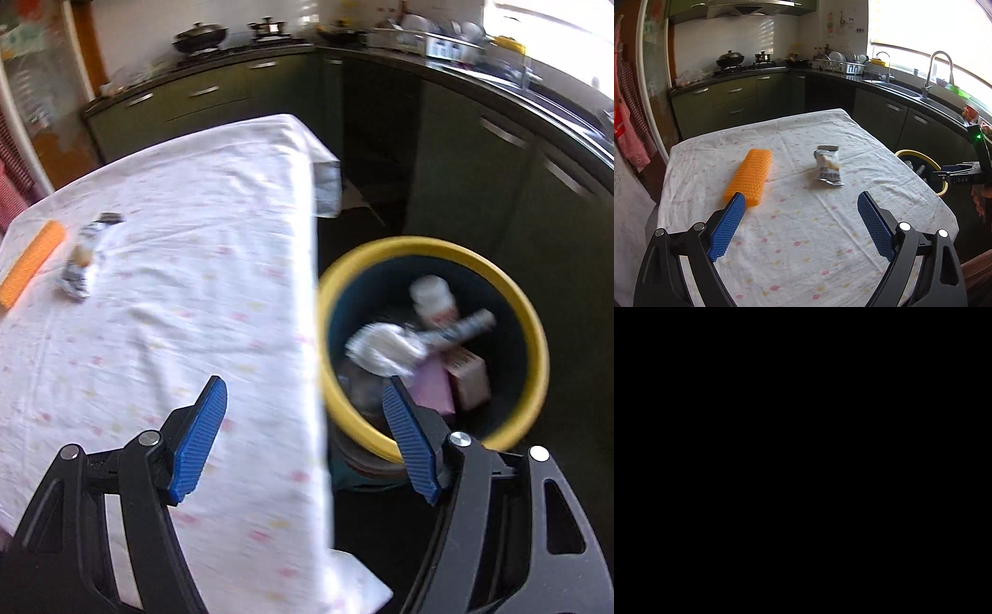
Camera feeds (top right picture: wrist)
Operator: camera to the cloth-covered table at pixel (801, 240) distance pls
Use centimeters. No need to be exact.
Robot: 20cm
Operator: Estimate the distance between the camera and the spot at (672, 214). Use centimeters. No need to be exact.
Robot: 20cm
Operator: Say the depth of the crumpled silver snack wrapper at pixel (828, 166). Use centimeters. No need to be exact.
Robot: 30cm
Operator: In this image, which is closer: the bin at pixel (915, 154) or the spot at (849, 206)?
Robot: the spot at (849, 206)
Operator: I'd like the distance from the camera to the orange sponge at pixel (748, 179). Use centimeters. No need to be exact.
Robot: 26cm
Operator: Is the separation between the spot at (780, 238) and the camera under 30cm?
Robot: yes
Operator: Please compute the straight-line distance between the spot at (789, 35) and the crumpled silver snack wrapper at pixel (828, 166). Use centimeters. No need to be exact.
Robot: 222cm
